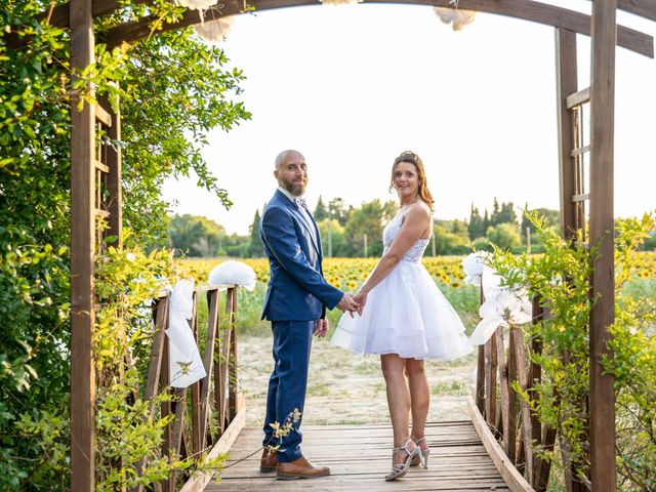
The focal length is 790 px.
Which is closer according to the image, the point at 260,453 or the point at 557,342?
the point at 557,342

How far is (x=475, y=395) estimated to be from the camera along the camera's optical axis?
5.44 m

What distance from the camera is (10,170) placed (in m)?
2.55

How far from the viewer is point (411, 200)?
423 centimetres

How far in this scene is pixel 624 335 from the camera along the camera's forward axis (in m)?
2.73

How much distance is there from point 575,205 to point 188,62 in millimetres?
2111

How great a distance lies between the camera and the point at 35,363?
269 centimetres

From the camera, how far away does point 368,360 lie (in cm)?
1038

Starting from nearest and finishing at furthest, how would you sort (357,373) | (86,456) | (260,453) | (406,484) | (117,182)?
(86,456) → (117,182) → (406,484) → (260,453) → (357,373)

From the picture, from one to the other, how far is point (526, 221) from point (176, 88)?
2388 centimetres

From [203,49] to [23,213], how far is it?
185 cm

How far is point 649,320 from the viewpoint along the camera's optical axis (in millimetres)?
2844

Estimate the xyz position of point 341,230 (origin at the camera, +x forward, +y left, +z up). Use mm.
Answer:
(34844, -610, 700)

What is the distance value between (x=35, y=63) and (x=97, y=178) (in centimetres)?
59

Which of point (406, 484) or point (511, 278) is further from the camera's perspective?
point (406, 484)

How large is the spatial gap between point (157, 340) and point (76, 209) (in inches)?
32.0

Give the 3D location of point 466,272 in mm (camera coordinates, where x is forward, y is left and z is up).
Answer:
(5199, -913, -172)

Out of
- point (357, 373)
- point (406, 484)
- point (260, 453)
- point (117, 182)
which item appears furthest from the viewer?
point (357, 373)

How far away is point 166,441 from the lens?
138 inches

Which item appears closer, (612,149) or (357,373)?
(612,149)

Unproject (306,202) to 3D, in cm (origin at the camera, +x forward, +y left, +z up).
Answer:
(439, 12, 24)

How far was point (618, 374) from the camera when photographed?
2.70 m

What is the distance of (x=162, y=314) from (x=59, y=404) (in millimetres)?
631
